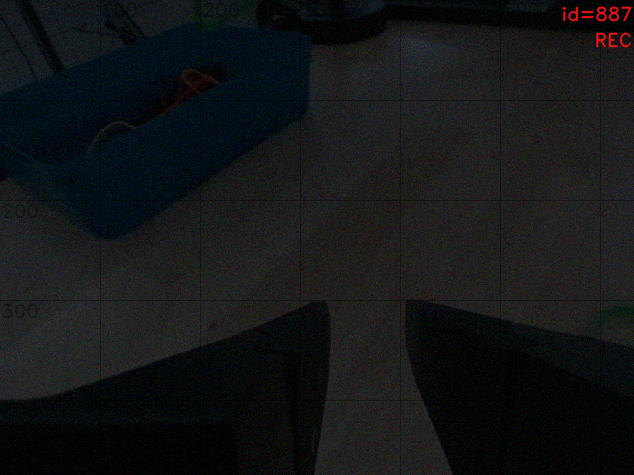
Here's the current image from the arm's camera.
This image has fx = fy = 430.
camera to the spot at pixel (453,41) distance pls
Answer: Approx. 20.3 inches
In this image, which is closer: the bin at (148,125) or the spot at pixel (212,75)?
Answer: The bin at (148,125)
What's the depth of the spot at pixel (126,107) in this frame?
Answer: Approx. 17.8 inches
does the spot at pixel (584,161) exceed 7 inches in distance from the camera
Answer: Yes
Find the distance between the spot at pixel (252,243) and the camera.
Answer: Approx. 11.1 inches
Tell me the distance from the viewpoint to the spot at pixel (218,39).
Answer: Approx. 18.0 inches
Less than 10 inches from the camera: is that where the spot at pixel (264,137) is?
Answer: No
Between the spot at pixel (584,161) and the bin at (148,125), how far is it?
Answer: Approx. 11.9 inches
